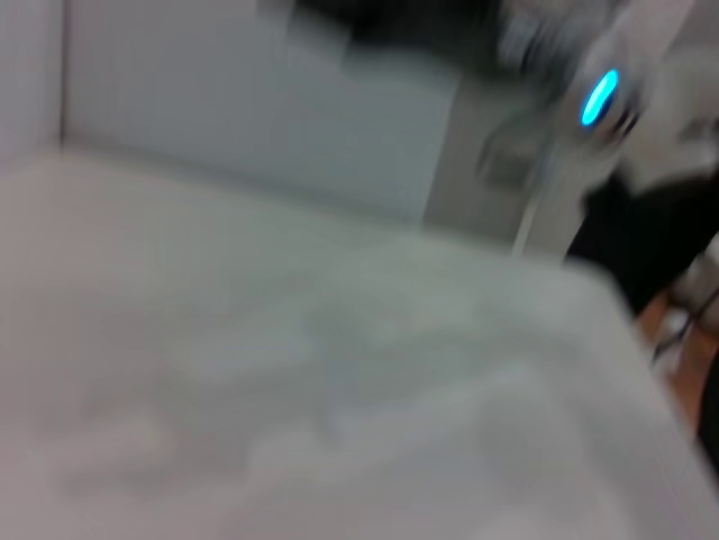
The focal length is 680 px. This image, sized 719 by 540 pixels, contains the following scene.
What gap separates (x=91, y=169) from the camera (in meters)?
0.66

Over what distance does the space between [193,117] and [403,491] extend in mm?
468

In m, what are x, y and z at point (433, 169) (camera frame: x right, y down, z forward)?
(0.083, -0.107, 0.702)

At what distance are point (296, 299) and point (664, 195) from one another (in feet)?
2.25

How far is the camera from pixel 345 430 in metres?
0.39

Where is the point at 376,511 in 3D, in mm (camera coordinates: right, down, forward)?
(12, 117, 339)

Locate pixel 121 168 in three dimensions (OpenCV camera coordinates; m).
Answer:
(-0.227, -0.104, 0.680)

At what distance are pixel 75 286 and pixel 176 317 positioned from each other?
7.5 cm

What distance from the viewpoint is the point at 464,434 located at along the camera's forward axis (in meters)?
0.41

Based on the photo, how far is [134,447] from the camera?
0.34m

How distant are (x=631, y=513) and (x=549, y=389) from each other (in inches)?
4.39

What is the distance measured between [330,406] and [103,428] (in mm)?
126

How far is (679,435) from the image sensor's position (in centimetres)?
45.4

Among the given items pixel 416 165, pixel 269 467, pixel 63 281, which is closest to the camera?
pixel 269 467

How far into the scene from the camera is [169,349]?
425 millimetres

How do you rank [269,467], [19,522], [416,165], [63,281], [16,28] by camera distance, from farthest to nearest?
[416,165] → [16,28] → [63,281] → [269,467] → [19,522]

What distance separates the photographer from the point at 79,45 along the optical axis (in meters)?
0.66

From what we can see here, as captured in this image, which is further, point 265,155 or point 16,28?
point 265,155

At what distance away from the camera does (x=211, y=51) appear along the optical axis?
65.8 cm

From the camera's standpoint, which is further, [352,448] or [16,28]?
[16,28]

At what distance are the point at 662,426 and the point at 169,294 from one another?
34.8 cm

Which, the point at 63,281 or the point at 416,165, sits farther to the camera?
the point at 416,165

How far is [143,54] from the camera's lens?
2.177ft
